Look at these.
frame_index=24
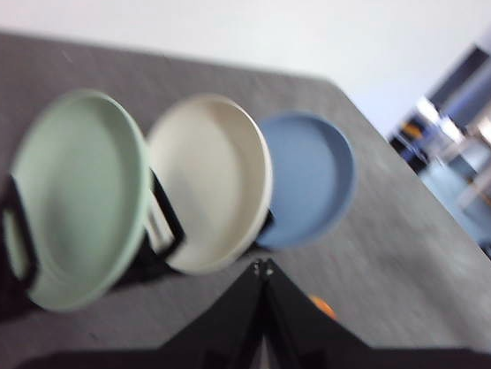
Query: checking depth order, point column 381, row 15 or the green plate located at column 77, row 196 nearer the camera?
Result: green plate located at column 77, row 196
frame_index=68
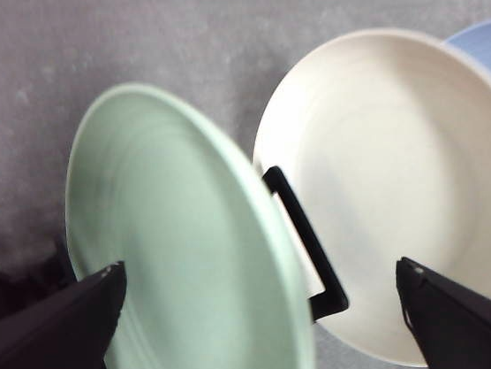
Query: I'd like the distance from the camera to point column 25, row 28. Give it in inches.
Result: 14.8
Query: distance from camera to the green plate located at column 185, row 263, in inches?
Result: 7.8
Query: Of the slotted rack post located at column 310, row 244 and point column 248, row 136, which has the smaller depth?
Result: slotted rack post located at column 310, row 244
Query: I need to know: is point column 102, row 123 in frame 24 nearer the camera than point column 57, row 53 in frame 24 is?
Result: Yep.
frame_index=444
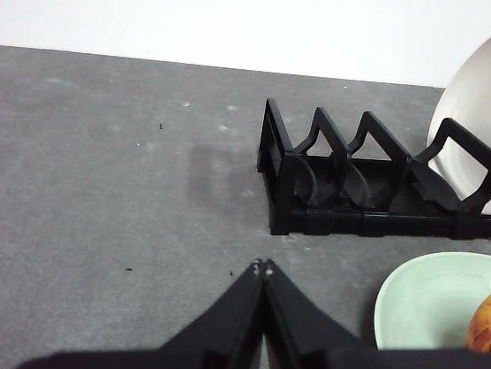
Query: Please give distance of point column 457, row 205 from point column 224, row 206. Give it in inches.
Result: 8.6
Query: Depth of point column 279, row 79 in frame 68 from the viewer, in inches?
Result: 16.6
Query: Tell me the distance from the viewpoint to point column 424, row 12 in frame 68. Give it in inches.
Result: 20.4
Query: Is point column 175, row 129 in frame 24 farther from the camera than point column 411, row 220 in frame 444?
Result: Yep.
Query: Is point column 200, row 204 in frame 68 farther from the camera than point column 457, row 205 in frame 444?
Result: Nope.
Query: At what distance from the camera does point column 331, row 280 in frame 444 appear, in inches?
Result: 12.0
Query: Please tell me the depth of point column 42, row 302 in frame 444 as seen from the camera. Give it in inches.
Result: 10.4
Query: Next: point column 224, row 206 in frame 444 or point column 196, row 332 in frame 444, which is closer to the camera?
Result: point column 196, row 332 in frame 444
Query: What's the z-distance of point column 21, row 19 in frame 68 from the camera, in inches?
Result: 14.9
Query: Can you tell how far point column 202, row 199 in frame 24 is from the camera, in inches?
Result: 18.6
